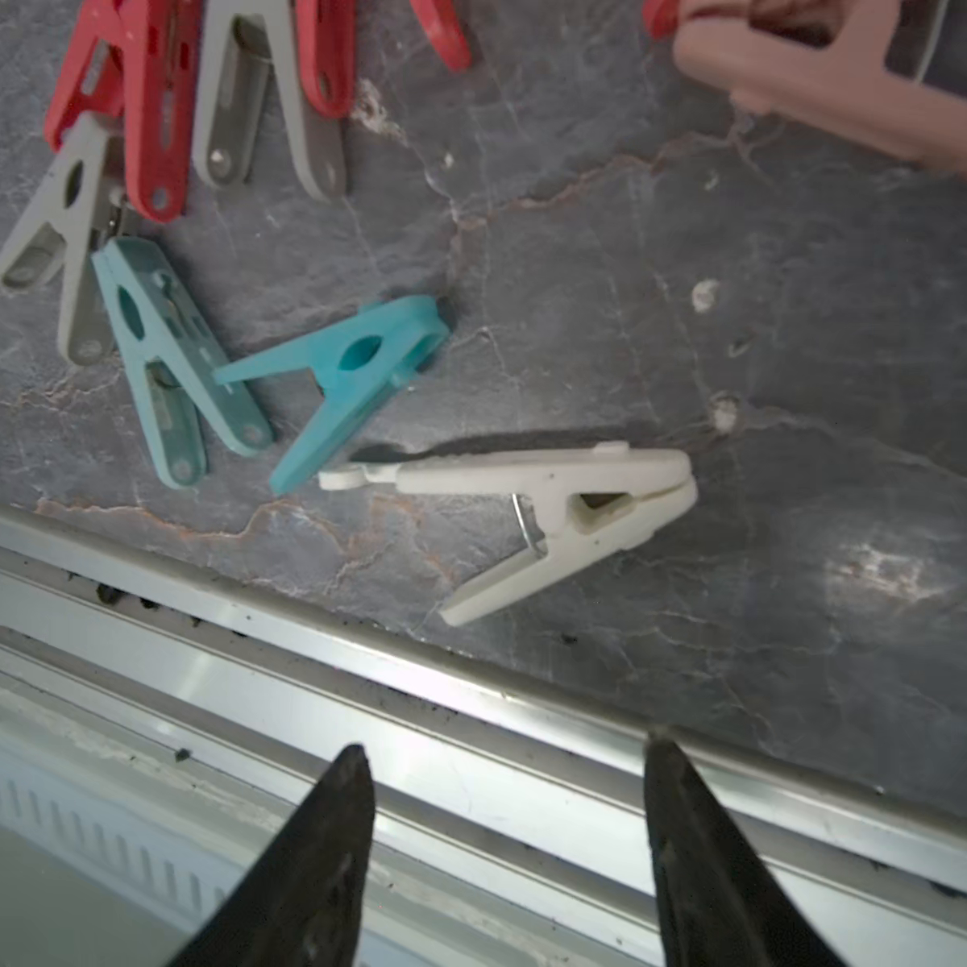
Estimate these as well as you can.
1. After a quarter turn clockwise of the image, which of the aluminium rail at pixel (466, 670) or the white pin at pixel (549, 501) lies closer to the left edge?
the aluminium rail
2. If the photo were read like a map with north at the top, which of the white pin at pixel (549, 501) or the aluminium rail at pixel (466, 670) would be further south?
the aluminium rail
